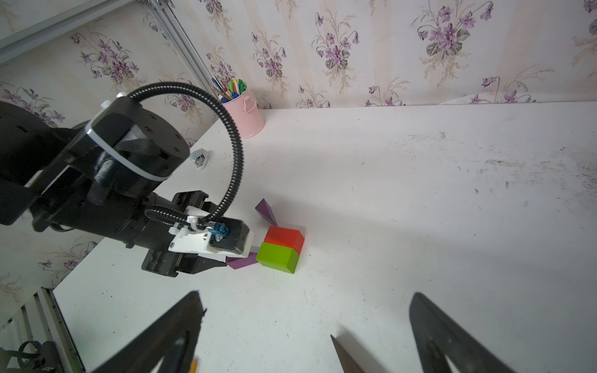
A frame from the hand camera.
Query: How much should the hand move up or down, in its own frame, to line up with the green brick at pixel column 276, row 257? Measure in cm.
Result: down by 15.5 centimetres
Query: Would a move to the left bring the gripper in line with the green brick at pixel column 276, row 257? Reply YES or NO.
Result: YES
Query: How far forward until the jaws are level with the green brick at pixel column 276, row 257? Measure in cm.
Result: 18.6 centimetres
